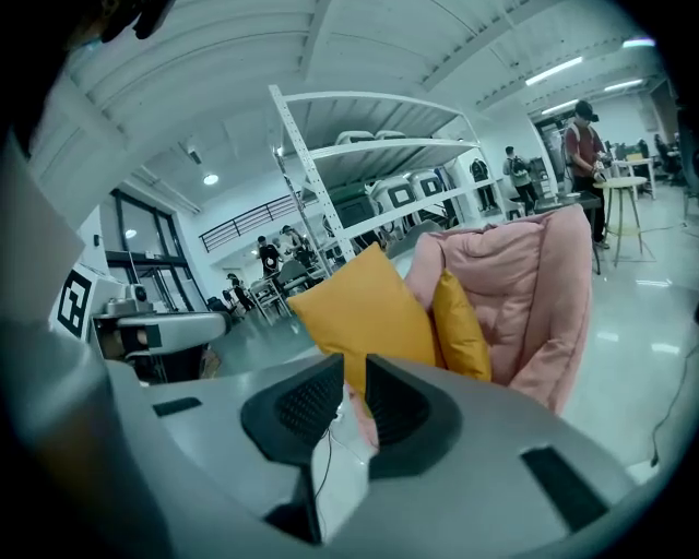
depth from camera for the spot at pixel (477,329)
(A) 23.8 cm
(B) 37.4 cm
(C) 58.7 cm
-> B
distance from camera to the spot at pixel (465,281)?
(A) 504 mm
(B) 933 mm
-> A
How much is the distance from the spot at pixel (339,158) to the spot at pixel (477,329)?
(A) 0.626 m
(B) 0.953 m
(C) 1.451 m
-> B
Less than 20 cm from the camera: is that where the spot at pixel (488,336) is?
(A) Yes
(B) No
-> B
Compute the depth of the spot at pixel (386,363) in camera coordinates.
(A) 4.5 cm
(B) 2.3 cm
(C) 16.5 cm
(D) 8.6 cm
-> D
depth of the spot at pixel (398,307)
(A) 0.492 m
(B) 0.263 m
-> A
